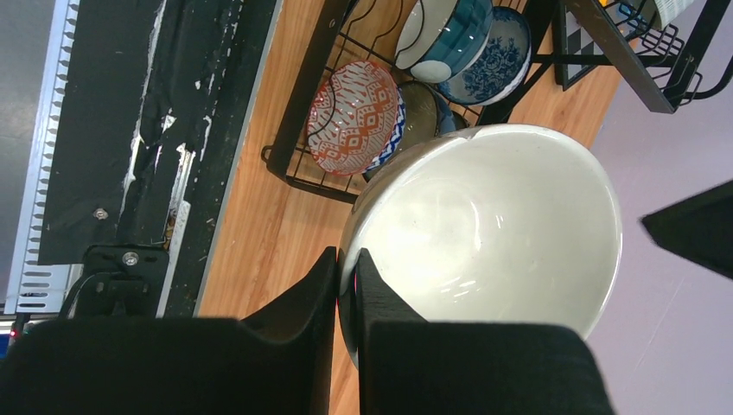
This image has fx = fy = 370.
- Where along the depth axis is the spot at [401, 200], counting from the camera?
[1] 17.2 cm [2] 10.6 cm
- [1]
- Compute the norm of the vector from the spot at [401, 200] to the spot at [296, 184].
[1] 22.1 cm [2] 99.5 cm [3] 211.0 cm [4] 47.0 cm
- [1]
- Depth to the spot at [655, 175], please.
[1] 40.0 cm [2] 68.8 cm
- [2]
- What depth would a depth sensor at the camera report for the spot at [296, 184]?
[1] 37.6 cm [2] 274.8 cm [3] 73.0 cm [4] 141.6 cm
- [1]
